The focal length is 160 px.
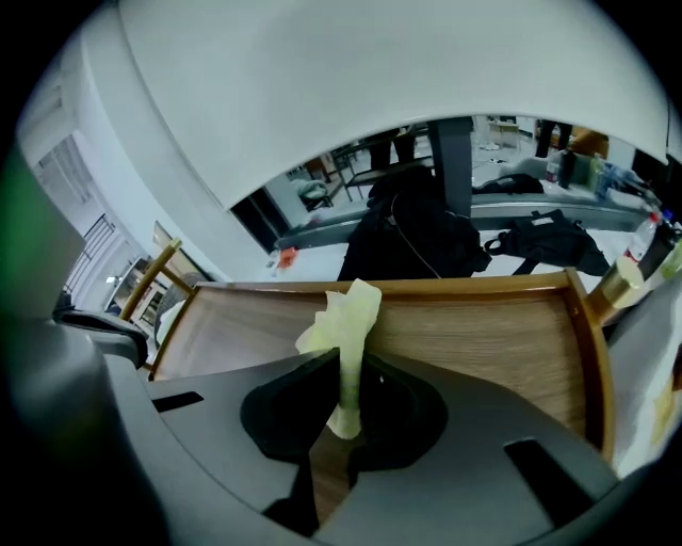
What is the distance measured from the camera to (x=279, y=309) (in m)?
0.157

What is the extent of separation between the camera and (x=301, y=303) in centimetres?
14.9

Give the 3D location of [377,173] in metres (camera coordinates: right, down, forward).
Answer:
(0.222, -0.732, 1.081)

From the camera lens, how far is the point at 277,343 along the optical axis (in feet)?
0.436

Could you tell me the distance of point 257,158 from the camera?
393mm

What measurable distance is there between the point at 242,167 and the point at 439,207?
0.624 meters

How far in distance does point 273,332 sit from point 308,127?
0.433 meters

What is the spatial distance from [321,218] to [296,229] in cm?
16.6

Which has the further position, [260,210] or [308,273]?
[260,210]

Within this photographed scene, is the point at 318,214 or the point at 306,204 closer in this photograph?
the point at 318,214

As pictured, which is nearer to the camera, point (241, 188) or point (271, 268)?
point (241, 188)

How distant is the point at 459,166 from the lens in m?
0.307

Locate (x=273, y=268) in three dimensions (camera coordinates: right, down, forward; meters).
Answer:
(-0.399, -0.020, 0.820)

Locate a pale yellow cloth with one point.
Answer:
(343, 325)

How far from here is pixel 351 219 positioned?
2.382ft

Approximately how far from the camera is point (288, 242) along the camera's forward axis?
0.838 meters

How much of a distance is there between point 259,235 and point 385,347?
908mm

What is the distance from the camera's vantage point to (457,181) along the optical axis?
1.106ft
